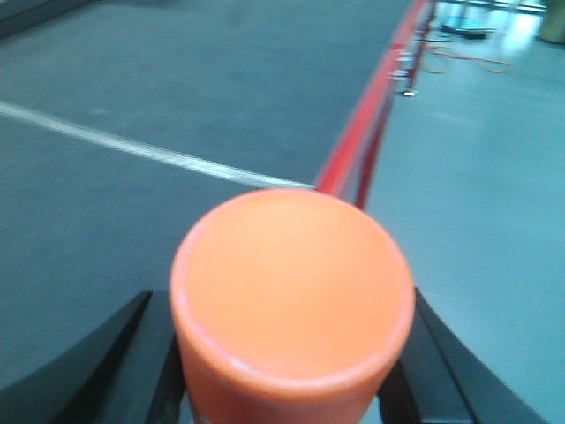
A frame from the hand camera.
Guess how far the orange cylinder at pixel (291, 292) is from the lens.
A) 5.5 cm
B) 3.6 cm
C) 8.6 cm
C
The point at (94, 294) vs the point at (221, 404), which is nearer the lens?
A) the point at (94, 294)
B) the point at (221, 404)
B
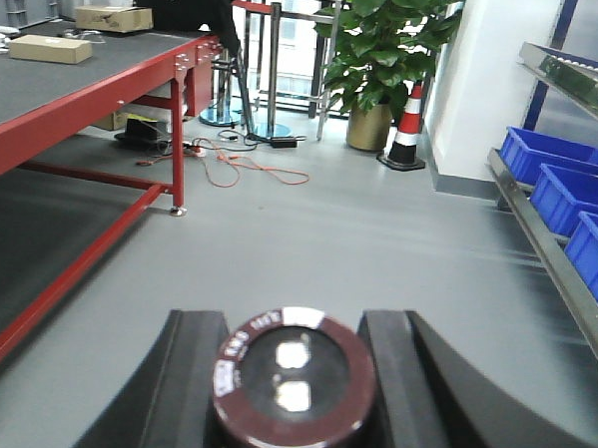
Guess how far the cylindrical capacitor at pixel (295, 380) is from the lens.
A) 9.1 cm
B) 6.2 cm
A
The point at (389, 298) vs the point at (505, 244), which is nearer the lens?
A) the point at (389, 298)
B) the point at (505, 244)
A
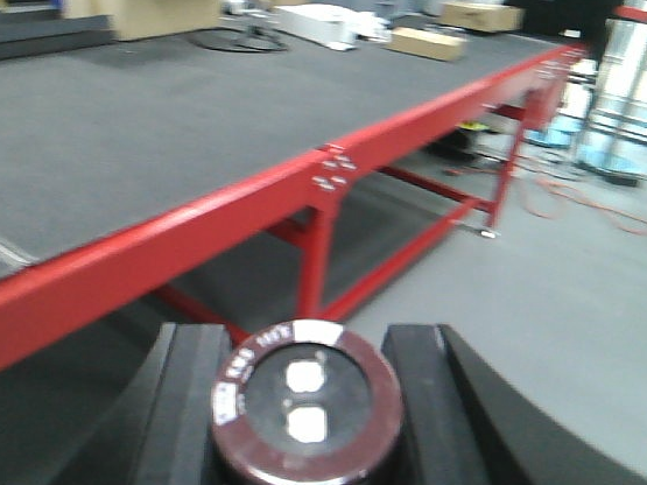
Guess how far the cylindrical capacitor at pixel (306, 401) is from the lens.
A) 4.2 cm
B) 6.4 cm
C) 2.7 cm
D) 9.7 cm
D
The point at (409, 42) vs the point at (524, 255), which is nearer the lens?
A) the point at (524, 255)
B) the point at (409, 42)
B
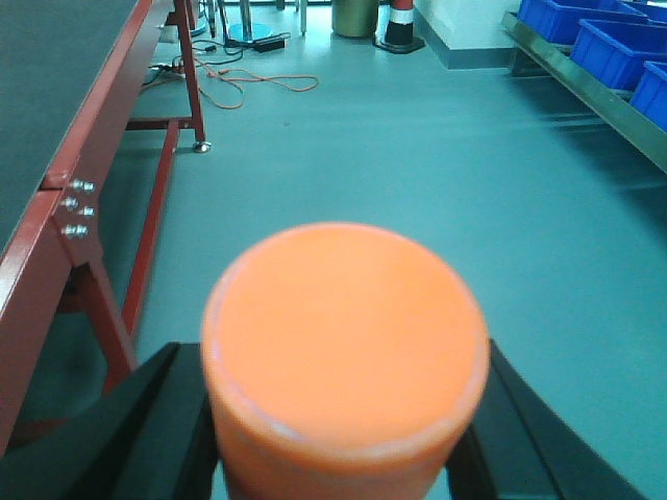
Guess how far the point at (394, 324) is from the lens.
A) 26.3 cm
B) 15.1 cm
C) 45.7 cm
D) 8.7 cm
D
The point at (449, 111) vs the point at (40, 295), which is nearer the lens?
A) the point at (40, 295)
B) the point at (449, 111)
A
